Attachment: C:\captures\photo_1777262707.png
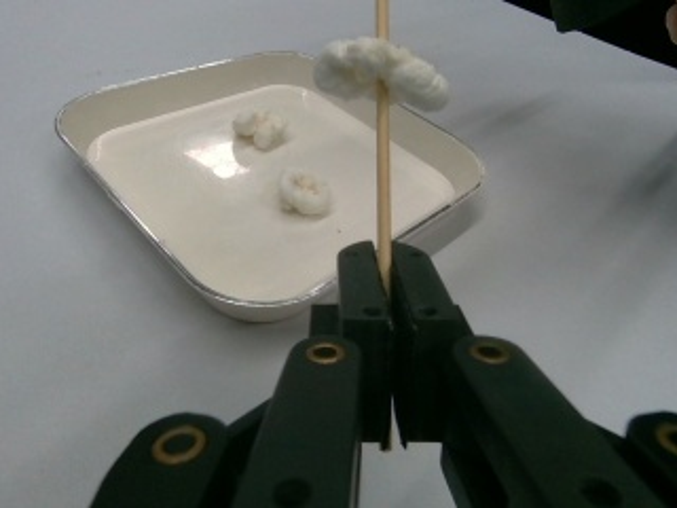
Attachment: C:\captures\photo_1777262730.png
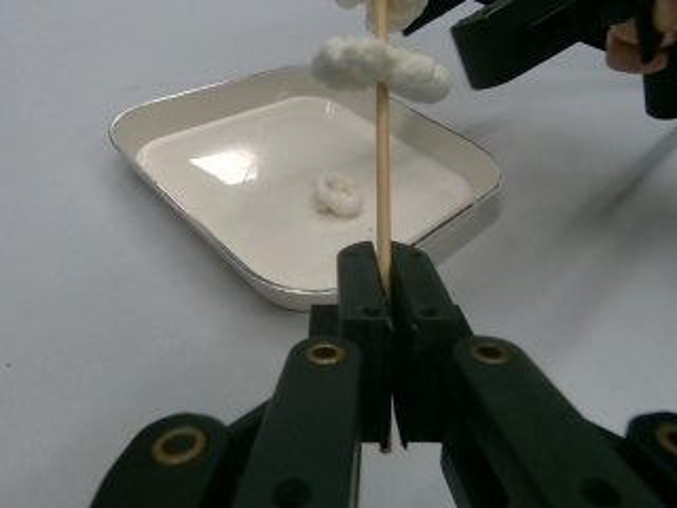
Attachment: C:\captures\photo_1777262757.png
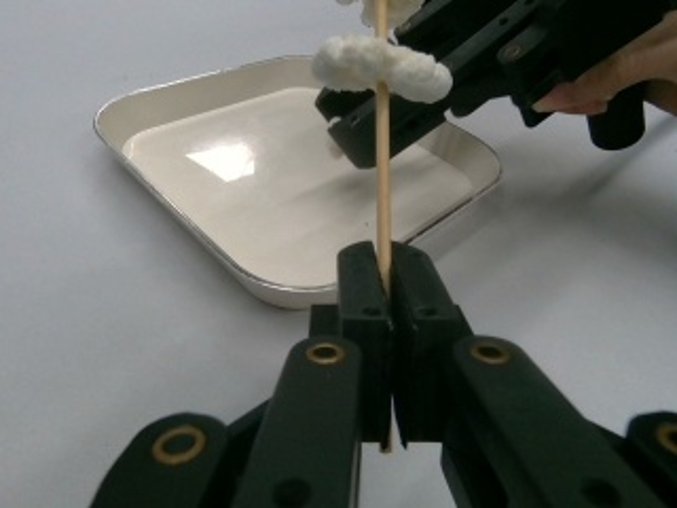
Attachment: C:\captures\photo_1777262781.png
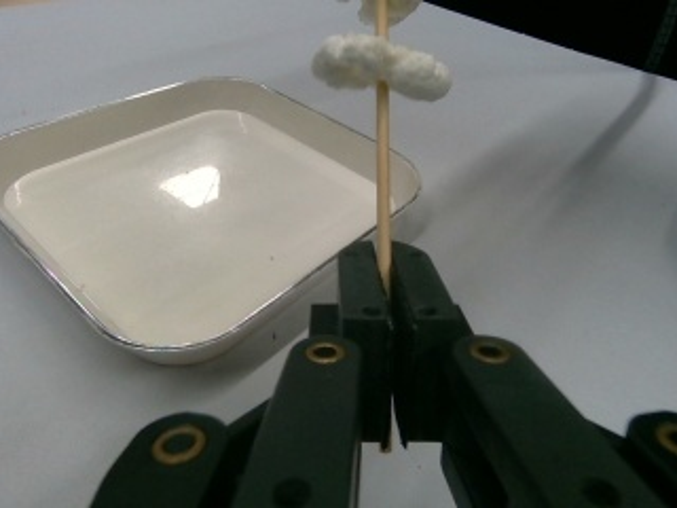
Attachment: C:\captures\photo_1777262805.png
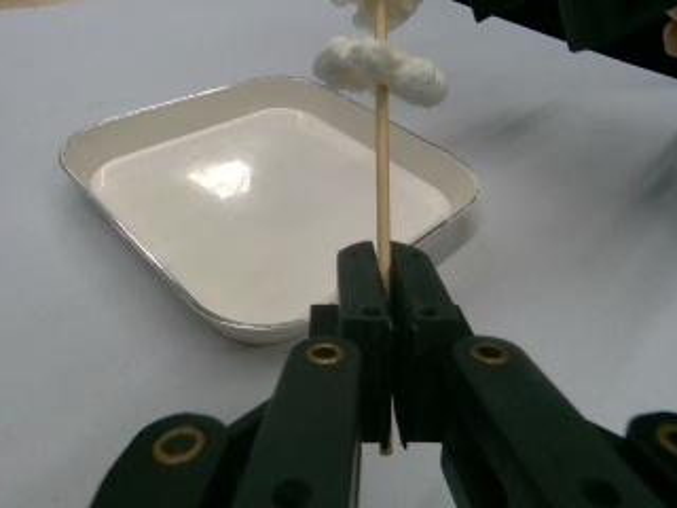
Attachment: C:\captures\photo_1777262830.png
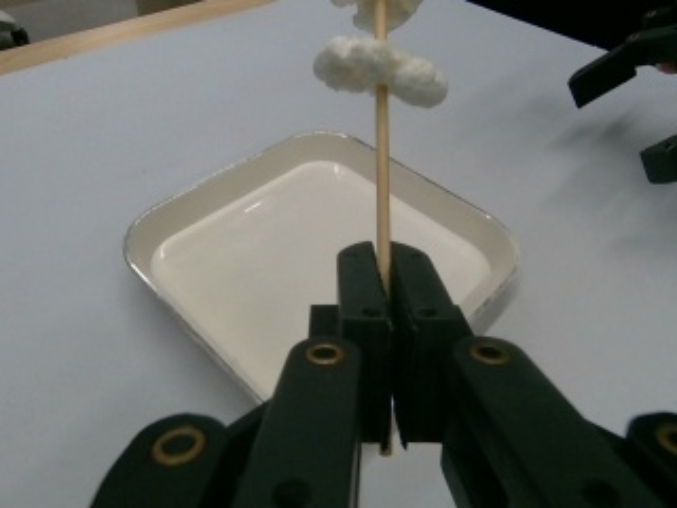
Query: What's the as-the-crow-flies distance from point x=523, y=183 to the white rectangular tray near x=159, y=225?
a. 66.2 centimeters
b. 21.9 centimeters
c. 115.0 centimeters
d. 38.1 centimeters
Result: b
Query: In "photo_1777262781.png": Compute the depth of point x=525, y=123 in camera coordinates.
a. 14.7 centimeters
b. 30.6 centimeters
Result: b
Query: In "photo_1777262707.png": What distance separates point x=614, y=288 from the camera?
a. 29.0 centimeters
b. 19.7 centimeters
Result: b
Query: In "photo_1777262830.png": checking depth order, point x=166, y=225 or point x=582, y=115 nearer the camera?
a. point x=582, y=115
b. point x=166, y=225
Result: b
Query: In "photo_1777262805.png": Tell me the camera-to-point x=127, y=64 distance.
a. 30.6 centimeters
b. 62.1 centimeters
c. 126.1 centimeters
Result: a
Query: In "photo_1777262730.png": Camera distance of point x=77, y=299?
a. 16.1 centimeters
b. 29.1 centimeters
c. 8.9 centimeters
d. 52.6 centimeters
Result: a
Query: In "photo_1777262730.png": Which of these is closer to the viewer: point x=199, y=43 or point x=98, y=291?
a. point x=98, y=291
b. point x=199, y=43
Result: a
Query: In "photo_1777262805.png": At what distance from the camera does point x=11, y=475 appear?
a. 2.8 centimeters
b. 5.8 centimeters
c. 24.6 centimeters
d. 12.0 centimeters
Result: d
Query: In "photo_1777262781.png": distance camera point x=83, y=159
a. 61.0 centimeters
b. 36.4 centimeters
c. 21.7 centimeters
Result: c
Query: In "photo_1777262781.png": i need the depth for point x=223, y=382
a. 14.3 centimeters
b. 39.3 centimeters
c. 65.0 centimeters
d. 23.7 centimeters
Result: a
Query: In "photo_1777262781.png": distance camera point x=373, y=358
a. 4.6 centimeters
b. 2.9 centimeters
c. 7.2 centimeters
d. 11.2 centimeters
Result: c
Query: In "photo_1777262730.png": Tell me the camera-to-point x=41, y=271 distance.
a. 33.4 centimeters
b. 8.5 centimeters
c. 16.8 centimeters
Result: c
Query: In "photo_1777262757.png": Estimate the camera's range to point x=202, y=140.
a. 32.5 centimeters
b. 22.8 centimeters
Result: b
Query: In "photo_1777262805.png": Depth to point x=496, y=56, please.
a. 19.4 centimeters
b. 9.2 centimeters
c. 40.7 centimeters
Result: c
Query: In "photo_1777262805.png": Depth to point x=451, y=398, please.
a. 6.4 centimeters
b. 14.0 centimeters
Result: a
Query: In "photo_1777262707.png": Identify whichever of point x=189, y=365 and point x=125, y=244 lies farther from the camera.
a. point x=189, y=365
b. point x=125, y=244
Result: b
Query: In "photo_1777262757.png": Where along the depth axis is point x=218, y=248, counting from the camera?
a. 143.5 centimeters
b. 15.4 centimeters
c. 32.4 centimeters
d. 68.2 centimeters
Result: b
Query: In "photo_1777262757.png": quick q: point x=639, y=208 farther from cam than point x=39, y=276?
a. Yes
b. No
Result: a
